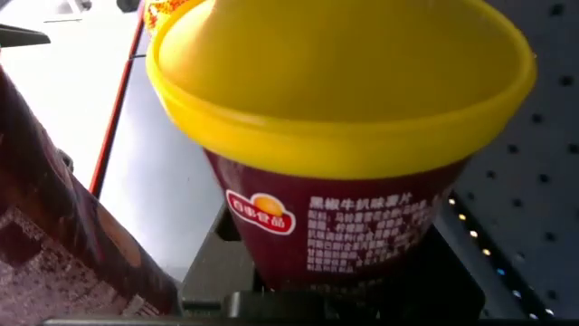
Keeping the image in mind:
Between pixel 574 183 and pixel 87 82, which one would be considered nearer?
pixel 574 183

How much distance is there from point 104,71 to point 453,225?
50.5 cm

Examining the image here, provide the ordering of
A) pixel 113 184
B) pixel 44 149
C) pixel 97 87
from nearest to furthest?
1. pixel 44 149
2. pixel 113 184
3. pixel 97 87

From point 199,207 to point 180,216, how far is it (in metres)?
0.019

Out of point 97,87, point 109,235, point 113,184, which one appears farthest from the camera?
point 97,87

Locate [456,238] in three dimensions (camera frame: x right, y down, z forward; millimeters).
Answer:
(136, 61, 236)

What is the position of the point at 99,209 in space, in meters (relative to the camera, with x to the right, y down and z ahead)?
(-0.102, 0.025, 0.158)

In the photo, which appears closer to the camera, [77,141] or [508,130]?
[508,130]

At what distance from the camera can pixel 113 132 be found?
361 mm

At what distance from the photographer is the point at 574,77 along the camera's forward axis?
0.512ft

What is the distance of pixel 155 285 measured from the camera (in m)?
0.193

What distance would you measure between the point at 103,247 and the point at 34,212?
49 millimetres

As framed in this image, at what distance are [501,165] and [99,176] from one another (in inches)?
14.57

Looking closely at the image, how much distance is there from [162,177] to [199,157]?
45 mm

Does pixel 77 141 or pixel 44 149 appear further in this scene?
pixel 77 141

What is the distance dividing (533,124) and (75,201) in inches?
9.90

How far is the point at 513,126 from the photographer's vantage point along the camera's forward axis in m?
0.192

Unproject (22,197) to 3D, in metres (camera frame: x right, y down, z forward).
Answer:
(-0.087, 0.011, 0.096)

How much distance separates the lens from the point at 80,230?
12.6 centimetres

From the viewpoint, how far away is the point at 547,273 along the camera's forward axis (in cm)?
18.3

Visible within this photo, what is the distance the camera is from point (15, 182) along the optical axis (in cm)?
9.3

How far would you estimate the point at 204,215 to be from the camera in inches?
11.26

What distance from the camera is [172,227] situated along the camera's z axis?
276 millimetres
